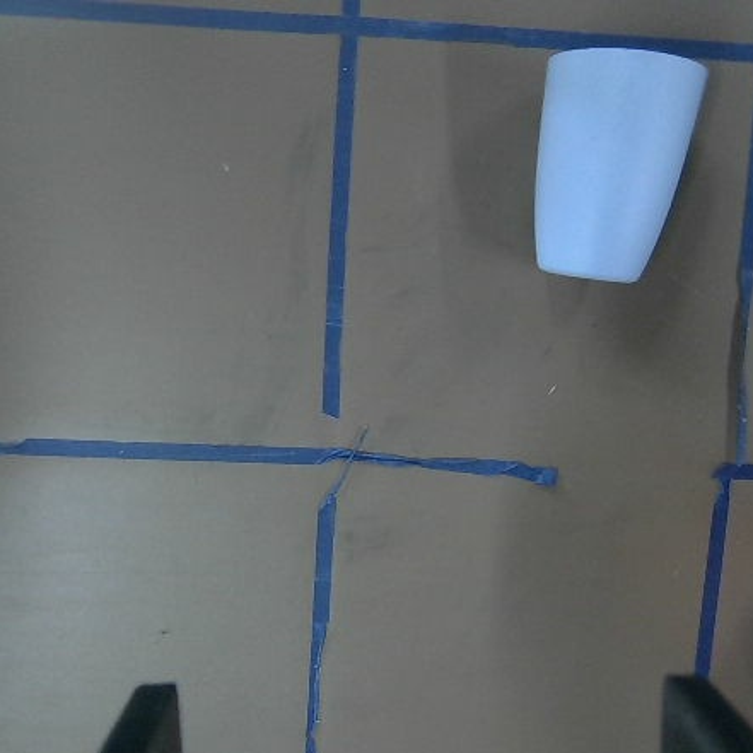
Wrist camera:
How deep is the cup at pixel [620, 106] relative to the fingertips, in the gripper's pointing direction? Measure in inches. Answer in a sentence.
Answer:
In the gripper's forward direction, the gap from the tips to the cup at pixel [620, 106] measures 9 in.
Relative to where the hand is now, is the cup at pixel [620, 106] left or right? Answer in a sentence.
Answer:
To center on the cup at pixel [620, 106], the arm must translate right.
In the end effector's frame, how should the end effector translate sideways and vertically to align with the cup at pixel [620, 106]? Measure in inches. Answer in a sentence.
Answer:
Move the gripper 4 in to the right and 7 in up.
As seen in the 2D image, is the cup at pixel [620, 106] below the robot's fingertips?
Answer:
No.
